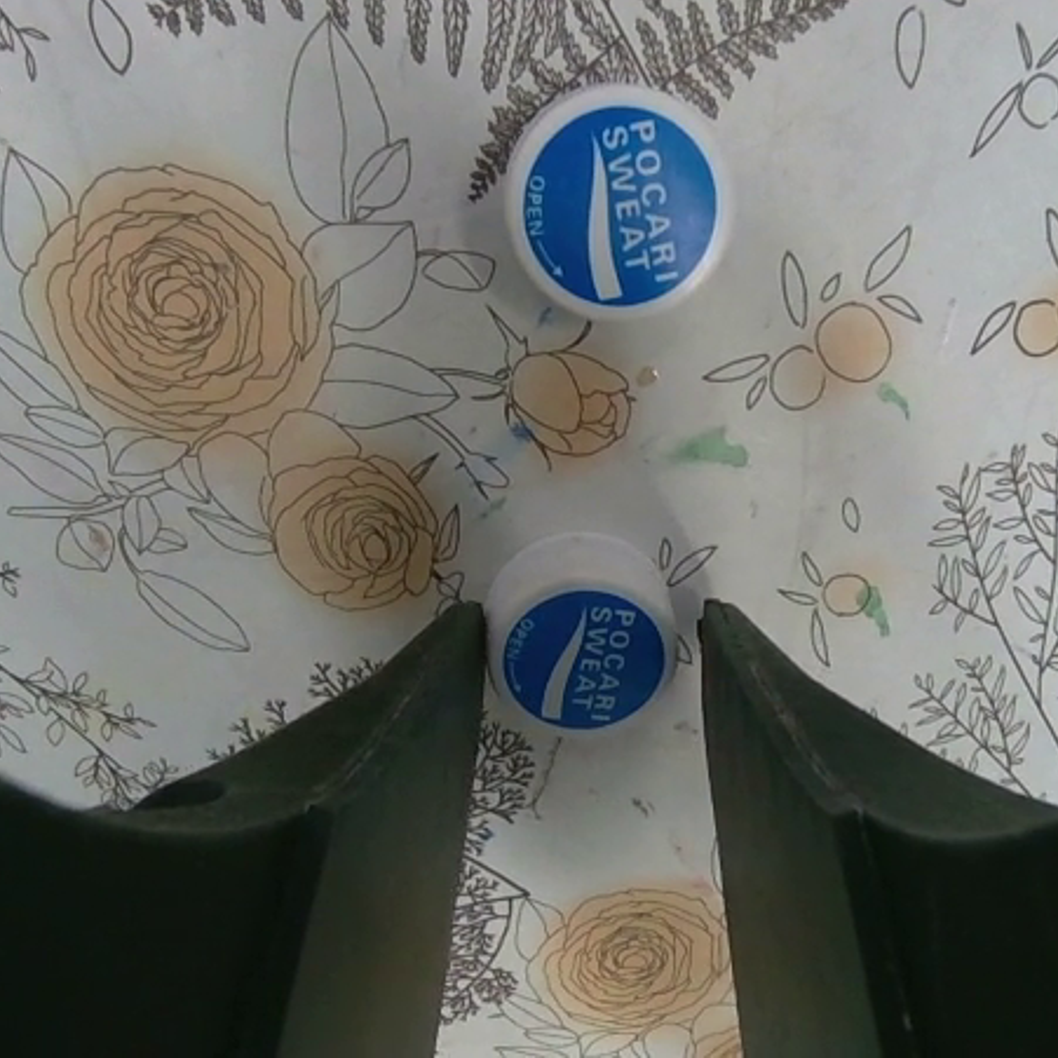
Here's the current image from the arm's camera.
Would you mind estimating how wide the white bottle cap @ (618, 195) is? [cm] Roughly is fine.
3cm.

